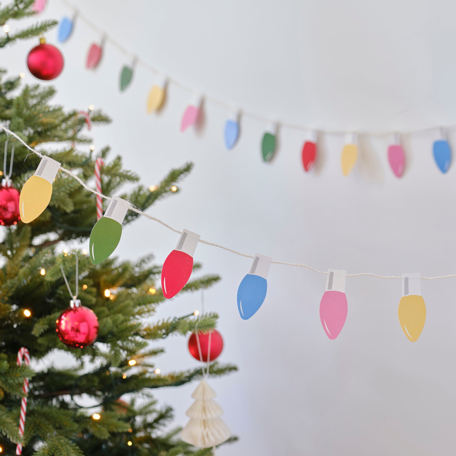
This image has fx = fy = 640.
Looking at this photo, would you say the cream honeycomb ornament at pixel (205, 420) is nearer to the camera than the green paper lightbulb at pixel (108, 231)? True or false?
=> False.
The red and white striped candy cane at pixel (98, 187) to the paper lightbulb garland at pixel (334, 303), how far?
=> 0.49 m.
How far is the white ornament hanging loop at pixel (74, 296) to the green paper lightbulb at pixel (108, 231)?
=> 0.23 m.
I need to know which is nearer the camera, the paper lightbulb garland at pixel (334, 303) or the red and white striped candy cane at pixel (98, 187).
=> The paper lightbulb garland.
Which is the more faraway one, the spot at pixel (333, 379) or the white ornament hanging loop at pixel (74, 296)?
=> The spot at pixel (333, 379).
